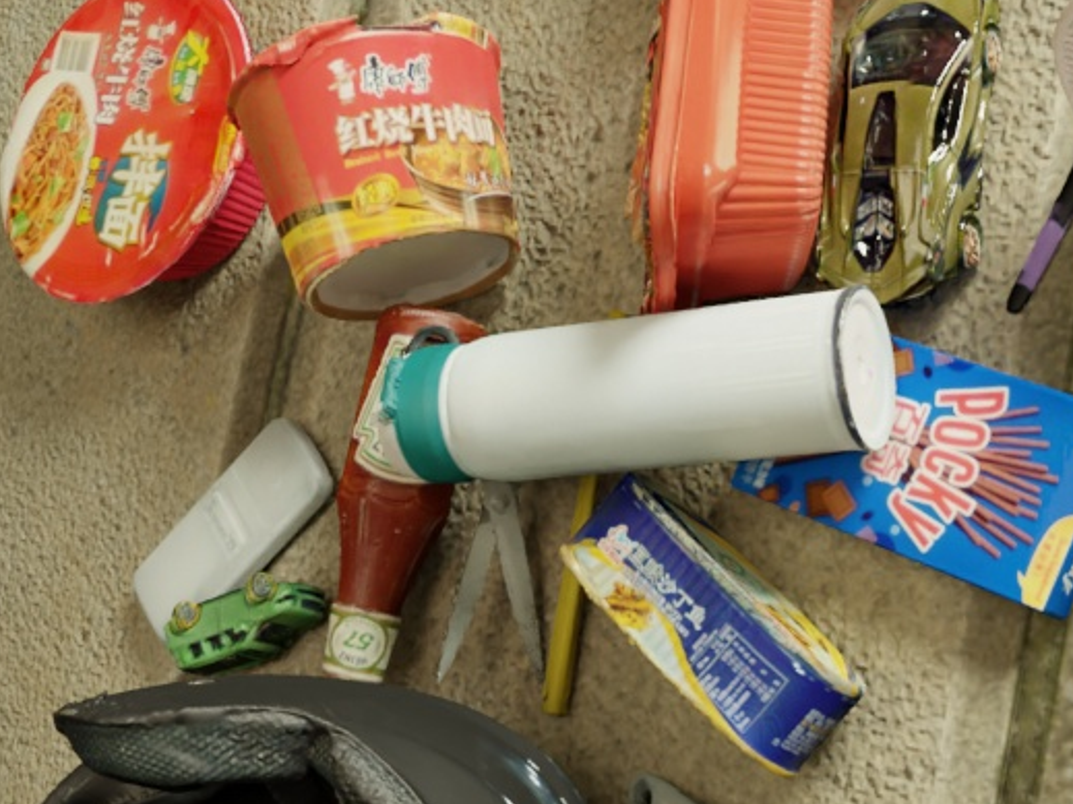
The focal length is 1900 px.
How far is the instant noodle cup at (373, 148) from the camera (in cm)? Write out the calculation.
Edges: (353, 19), (353, 319)
True span across the line of sight: about 14.6 cm
Span in pixels = 319 - 19 = 300 px
Depth = focal length * true span / span in pixels = 1900 * 14.6 / 300 = 92.5 cm
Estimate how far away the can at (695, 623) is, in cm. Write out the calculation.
Edges: (588, 515), (830, 734)
True span across the line of sight: about 13.8 cm
Span in pixels = sqrt((830 - 588)^2 + (734 - 515)^2) = 326 px
Depth = focal length * true span / span in pixels = 1900 * 13.8 / 326 = 80.4 cm
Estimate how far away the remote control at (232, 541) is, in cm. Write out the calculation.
Edges: (316, 445), (149, 625)
True span across the line of sight: about 13.0 cm
Span in pixels = sqrt((316 - 149)^2 + (625 - 445)^2) = 246 px
Depth = focal length * true span / span in pixels = 1900 * 13.0 / 246 = 100.4 cm
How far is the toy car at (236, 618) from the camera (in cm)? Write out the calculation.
Edges: (170, 653), (324, 592)
True span across the line of sight: about 8.5 cm
Span in pixels = sqrt((324 - 170)^2 + (653 - 592)^2) = 166 px
Depth = focal length * true span / span in pixels = 1900 * 8.5 / 166 = 97.3 cm
